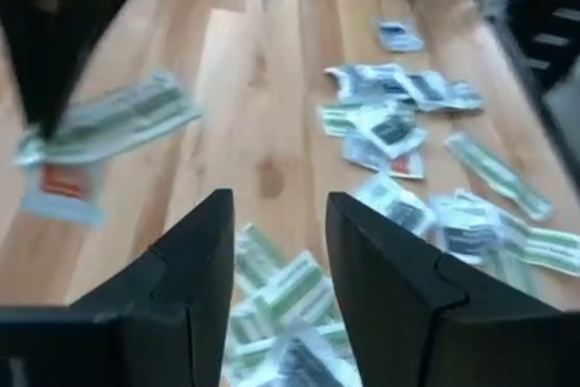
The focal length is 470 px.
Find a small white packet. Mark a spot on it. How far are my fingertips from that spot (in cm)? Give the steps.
Where the fingertips would meet: at (288, 219), depth ≈ 11.0 cm
Small white packet: at (61, 186), depth ≈ 18.0 cm
Ahead = object depth - fingertip depth = 18.0 - 11.0 = 7.0 cm
Right of the fingertips ≈ -8.1 cm
Down from the fingertips ≈ 0.0 cm
Total distance = √(ahead² + right² + down²) = √(7.0² + (-8.1)² + 0.0²) = 10.7 cm
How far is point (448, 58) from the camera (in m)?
0.47
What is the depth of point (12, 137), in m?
0.31
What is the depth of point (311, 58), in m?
0.43
